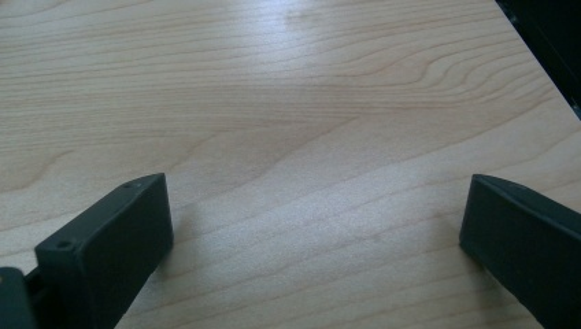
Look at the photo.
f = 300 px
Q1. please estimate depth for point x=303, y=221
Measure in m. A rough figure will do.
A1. 0.10 metres

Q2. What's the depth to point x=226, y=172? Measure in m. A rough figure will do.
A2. 0.11 metres

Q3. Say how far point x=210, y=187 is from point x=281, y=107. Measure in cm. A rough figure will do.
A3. 4 centimetres

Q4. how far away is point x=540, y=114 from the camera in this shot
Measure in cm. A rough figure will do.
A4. 12 centimetres

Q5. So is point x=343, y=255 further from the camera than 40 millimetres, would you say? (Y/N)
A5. Y

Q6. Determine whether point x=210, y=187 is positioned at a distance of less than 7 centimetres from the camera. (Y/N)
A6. N

